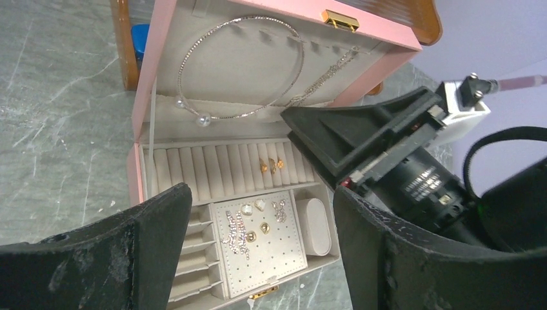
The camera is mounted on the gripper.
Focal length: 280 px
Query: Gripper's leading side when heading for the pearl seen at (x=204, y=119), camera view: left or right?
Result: Left
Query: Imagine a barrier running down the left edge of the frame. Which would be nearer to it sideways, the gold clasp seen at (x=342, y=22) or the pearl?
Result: The pearl
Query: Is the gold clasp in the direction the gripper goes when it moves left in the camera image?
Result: No
